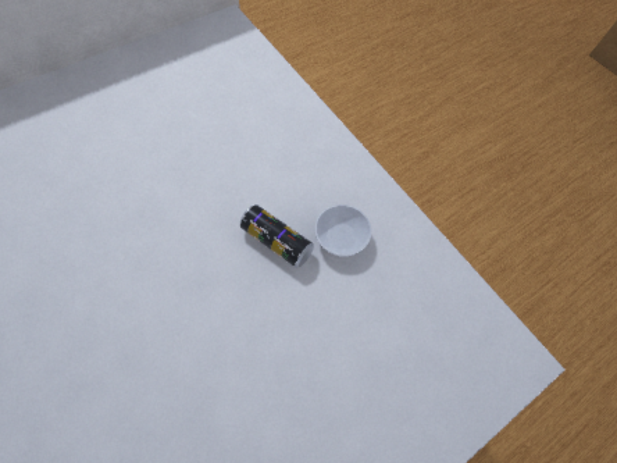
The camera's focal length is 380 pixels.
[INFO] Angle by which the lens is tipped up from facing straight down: 26 deg
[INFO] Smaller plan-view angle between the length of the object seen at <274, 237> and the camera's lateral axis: 37 deg
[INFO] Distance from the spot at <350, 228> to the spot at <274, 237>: 0.153 m
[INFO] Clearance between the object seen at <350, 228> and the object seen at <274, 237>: 0.010 m
